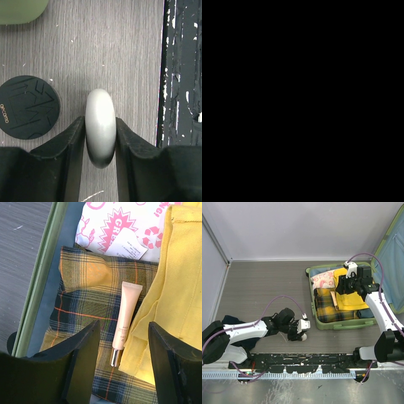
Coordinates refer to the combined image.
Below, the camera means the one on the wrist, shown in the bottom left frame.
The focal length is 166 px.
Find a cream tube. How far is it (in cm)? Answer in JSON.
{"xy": [126, 315], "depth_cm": 23.6}
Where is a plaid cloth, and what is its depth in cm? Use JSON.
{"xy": [86, 294], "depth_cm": 24.0}
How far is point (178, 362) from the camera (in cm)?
6.4
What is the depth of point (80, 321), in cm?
24.7
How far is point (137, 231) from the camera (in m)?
0.237
